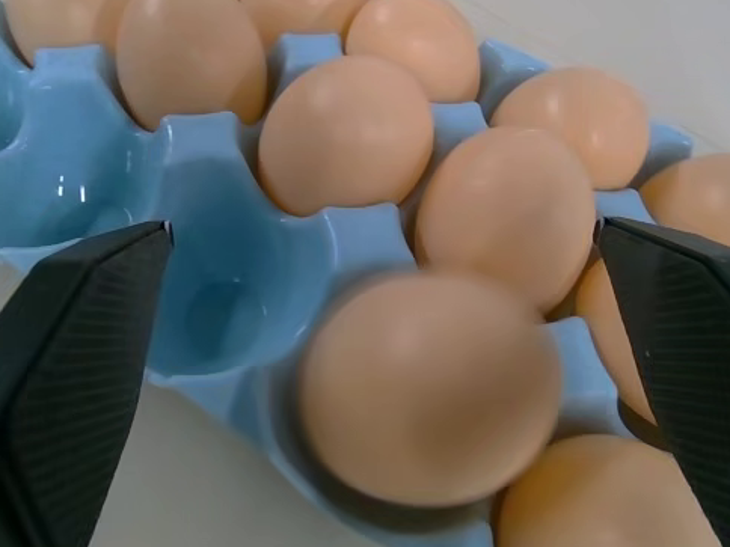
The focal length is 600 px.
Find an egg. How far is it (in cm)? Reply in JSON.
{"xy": [430, 386], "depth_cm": 9.4}
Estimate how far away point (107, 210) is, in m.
0.162
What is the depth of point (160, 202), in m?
0.142
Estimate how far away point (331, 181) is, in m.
0.135
